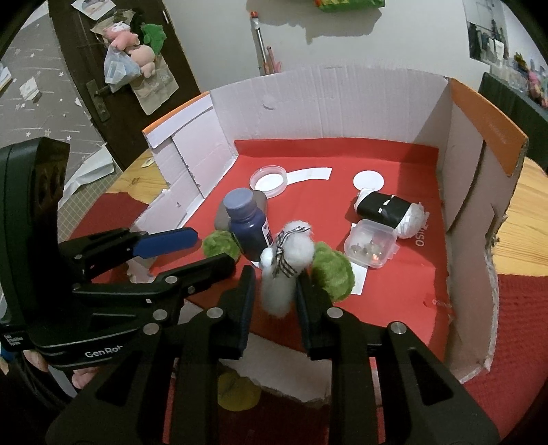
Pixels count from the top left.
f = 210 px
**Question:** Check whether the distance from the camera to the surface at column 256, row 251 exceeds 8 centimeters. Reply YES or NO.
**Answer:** YES.

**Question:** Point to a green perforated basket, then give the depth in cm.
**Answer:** I can't answer that: there isn't a green perforated basket in the photo.

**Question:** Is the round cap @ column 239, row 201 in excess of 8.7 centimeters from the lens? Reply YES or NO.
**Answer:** YES.

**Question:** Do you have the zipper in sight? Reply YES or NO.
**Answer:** NO.

